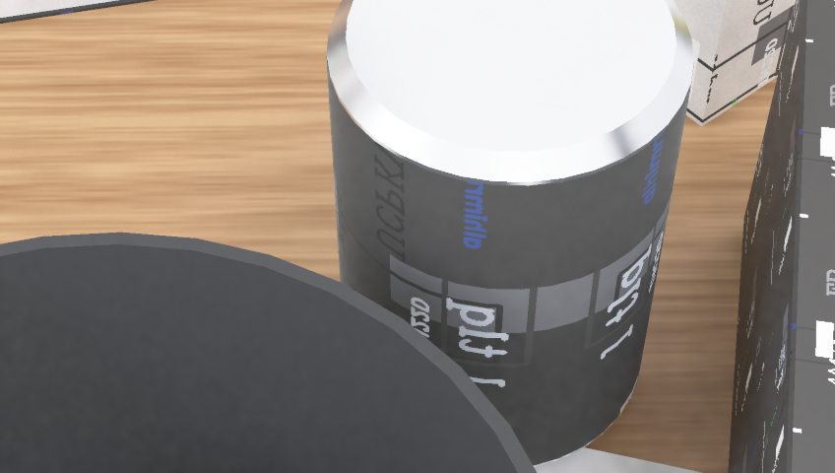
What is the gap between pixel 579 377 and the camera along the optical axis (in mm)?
357

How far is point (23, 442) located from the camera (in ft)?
1.138

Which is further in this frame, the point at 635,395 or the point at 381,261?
the point at 635,395

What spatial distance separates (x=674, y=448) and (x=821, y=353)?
10.1 centimetres

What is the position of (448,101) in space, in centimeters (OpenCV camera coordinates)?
(0.6, -2.6, 30.8)

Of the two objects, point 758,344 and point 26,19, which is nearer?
point 758,344

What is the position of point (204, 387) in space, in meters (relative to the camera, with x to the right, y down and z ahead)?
(-0.045, 0.032, 0.338)

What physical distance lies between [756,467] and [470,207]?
80 millimetres

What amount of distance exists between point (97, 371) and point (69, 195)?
0.390 ft

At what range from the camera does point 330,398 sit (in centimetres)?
32.4

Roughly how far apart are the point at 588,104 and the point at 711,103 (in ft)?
0.505

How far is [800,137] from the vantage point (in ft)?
1.081

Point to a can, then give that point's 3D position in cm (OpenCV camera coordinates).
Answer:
(512, 189), at (1.8, -0.9, 30.2)

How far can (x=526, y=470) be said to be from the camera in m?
0.273

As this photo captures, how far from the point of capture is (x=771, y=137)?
1.269ft

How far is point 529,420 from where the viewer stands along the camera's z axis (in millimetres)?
363

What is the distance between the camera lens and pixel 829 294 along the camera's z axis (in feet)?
0.993

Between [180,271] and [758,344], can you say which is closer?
[180,271]
